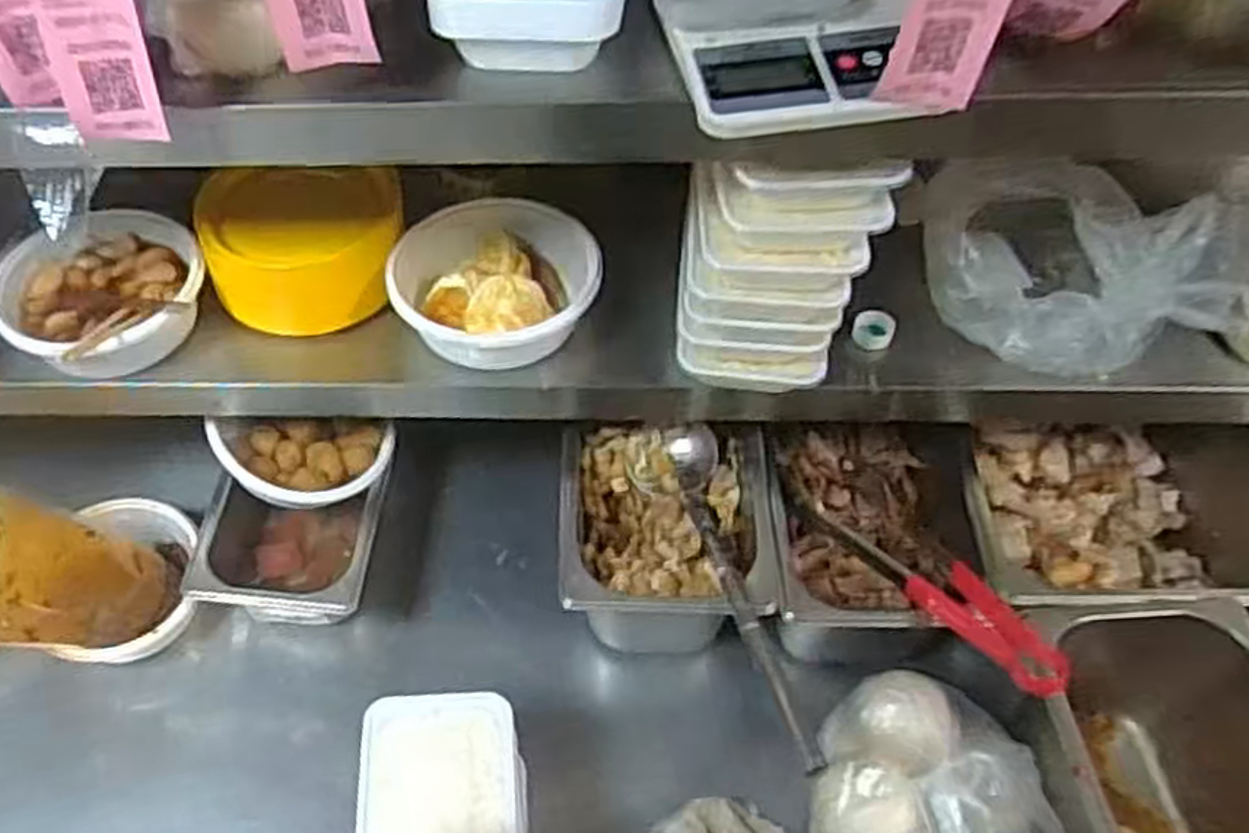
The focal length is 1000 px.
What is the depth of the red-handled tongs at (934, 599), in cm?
81.3
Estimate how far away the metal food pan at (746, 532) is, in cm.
90.8
